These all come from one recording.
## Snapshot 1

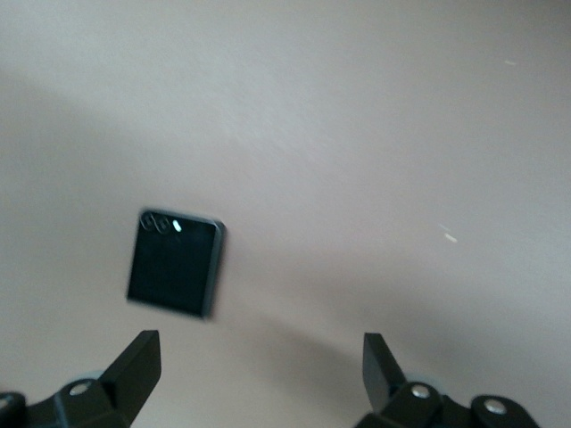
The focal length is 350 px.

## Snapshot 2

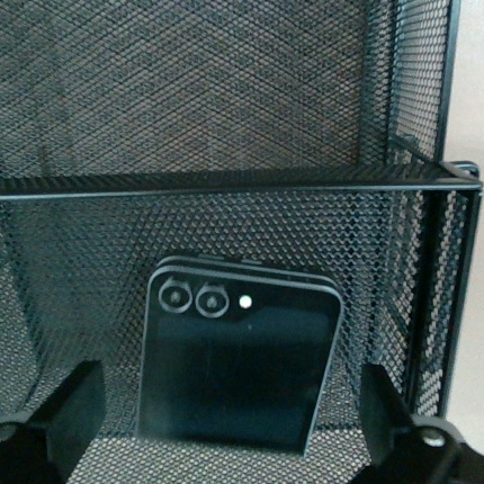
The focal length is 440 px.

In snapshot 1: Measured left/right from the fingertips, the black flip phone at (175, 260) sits 8.3 cm to the left.
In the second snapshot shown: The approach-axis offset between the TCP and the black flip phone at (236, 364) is 1.0 cm.
